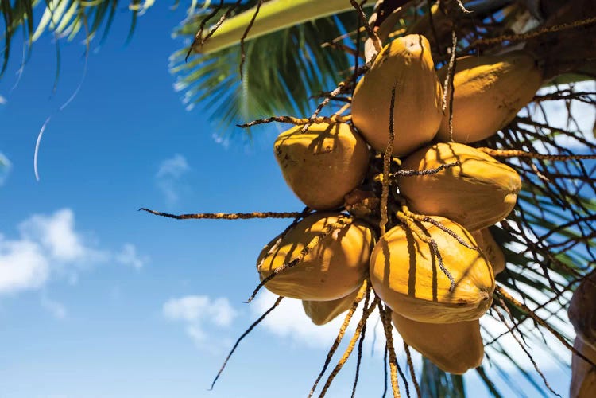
Euclidean the coconut stem at column 225, row 215–the coconut bunch at column 404, row 197 - 0.32 meters.
the coconut bunch at column 404, row 197 distance to camera - 1.54 meters.
the coconut stem at column 225, row 215 range from camera - 1.52 meters.
the yellow coconut at column 426, row 278 depth estimate - 1.39 meters.
the point at column 470, row 76 depth - 1.60 meters.
Euclidean the yellow coconut at column 426, row 278–the point at column 350, row 275 - 0.16 meters.
camera-to-point at column 412, row 144 distance - 1.55 meters.
